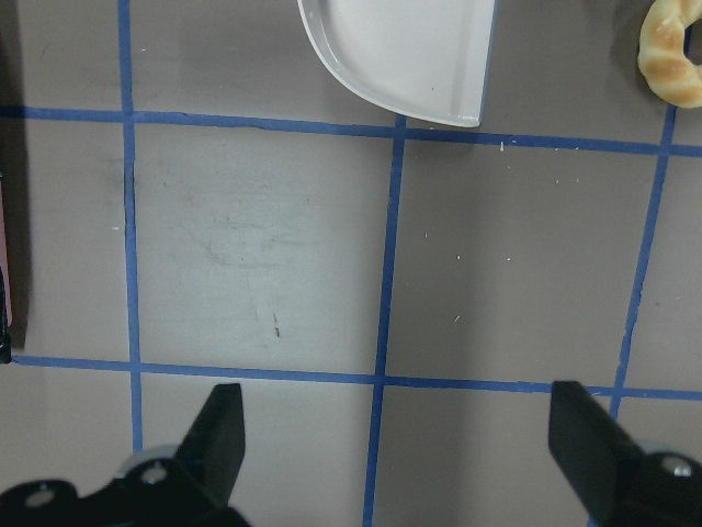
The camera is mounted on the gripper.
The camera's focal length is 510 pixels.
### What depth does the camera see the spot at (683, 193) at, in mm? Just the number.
468

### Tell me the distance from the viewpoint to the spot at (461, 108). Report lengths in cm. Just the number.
44.7

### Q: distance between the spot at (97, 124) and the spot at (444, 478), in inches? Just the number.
18.8

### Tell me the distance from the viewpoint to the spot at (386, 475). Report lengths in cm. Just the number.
53.4

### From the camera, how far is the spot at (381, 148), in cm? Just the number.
45.6

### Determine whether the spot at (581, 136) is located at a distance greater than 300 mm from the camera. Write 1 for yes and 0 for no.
1

